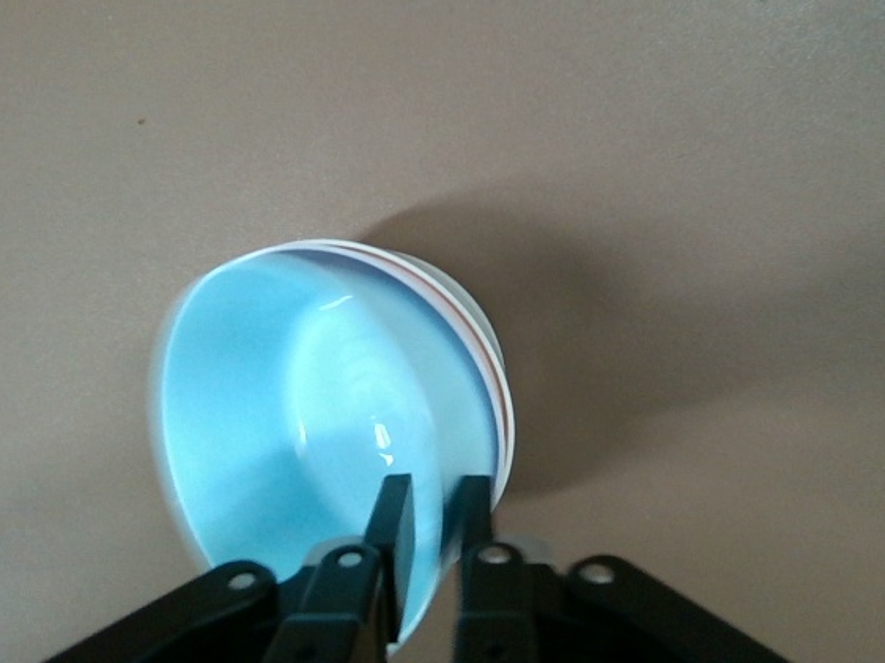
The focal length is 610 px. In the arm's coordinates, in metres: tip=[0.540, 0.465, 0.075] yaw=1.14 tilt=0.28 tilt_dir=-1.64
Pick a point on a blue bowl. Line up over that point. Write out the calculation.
Blue bowl: pixel (323, 367)
Where the gripper would land: (436, 509)
Error right in the picture ≈ -0.055 m
Error up in the picture ≈ 0.021 m
Picture right, in the arm's axes = (cos(yaw), sin(yaw)) = (cos(1.14), sin(1.14)) = (0.418, 0.909)
Picture up, in the arm's axes = (-sin(yaw), cos(yaw)) = (-0.909, 0.418)
Move = error right * picture right + error up * picture up = -0.055 * (0.418, 0.909) + 0.021 * (-0.909, 0.418) = (-0.042, -0.041) m
Goal = tip + move = (0.540, 0.465) + (-0.042, -0.041) = (0.498, 0.424) m
Distance to move = sqrt((-0.042)^2 + (-0.041)^2) = 0.059 m
Already lined up (within 0.02 m)? 0.059 >= 0.02, so no
